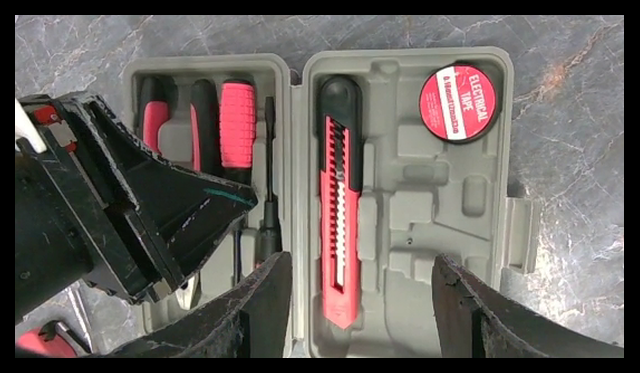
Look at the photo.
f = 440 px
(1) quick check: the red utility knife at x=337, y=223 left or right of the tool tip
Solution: Left.
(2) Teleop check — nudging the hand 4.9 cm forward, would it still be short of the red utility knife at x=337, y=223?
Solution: Yes.
